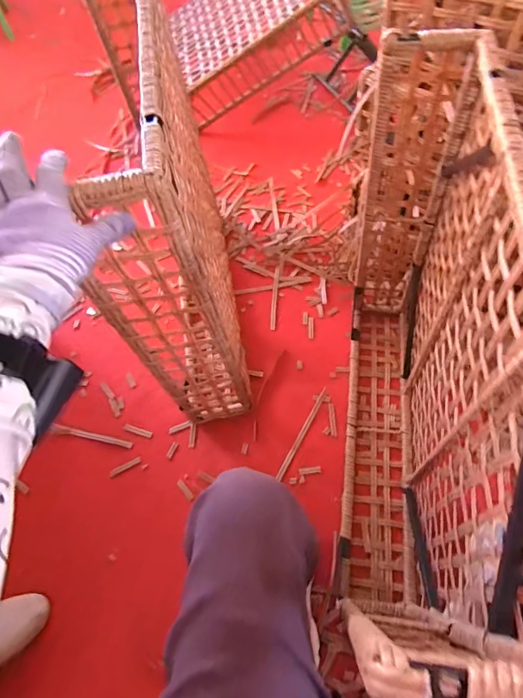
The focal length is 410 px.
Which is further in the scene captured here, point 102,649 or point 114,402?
point 114,402

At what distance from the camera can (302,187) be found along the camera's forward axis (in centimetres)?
123.8

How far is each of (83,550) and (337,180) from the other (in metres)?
1.145

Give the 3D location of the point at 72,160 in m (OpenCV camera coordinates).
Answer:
(-0.739, -0.759, 1.658)

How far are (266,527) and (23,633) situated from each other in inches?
23.78

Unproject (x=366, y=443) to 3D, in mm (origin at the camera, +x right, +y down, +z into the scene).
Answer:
(227, 194, 858)

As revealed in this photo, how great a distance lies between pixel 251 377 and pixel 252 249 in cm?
39.8

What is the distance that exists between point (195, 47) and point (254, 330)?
3.613ft

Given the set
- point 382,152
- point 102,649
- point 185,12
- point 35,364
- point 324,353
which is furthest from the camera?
point 185,12

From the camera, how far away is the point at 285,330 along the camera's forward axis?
3.303ft

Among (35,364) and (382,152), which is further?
(382,152)

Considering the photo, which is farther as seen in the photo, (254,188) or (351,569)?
(254,188)

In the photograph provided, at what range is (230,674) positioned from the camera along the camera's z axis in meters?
0.362

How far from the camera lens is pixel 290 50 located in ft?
4.016

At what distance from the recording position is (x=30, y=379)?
311 mm

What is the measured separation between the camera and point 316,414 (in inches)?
35.43

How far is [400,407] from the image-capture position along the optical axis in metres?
0.887

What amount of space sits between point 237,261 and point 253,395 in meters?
0.406

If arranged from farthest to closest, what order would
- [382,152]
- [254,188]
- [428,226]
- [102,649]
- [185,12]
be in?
[185,12] > [254,188] > [102,649] > [428,226] > [382,152]

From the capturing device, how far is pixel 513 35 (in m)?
0.542

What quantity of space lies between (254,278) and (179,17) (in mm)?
1220

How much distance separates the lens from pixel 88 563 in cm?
83.5

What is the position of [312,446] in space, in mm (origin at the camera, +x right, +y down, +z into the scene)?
(115, 201, 876)
